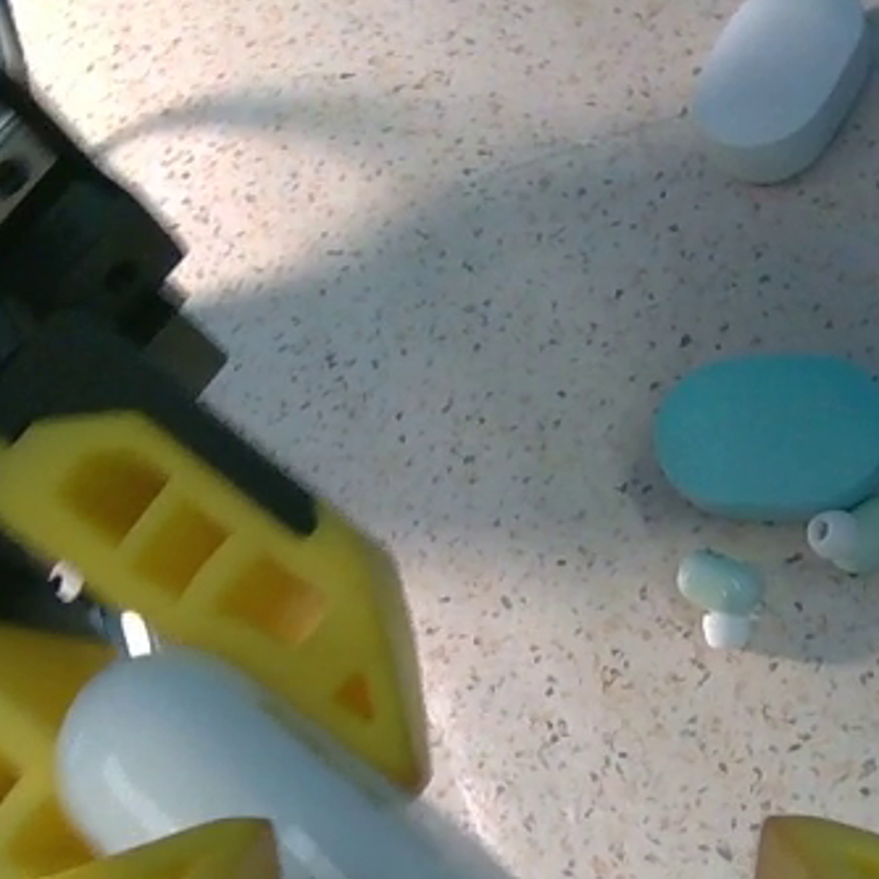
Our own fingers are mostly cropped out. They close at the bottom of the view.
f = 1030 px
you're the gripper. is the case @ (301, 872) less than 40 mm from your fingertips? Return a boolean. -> true
